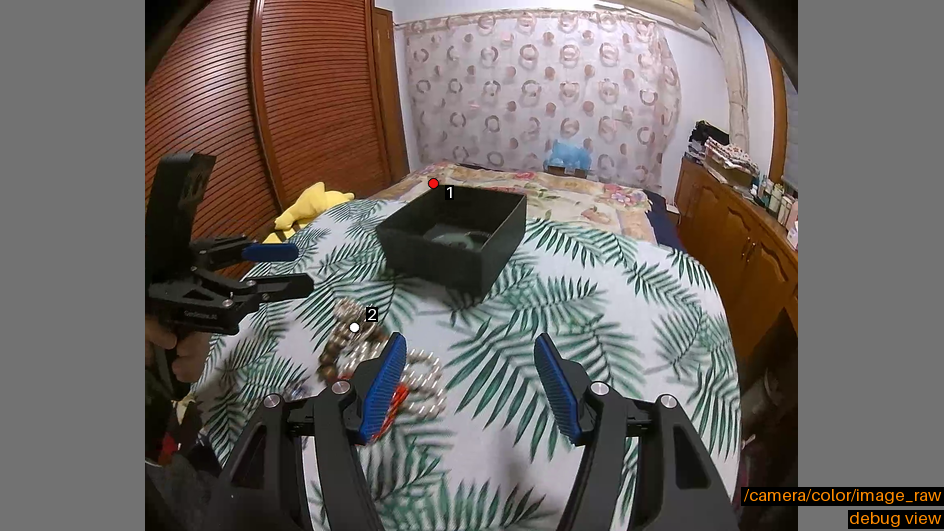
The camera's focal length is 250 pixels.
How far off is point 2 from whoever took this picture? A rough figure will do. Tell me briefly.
Approximately 21 cm.
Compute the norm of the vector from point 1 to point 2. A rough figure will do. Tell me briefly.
Best guess: 124 cm.
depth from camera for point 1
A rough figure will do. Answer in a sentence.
It's roughly 131 cm from the lens.
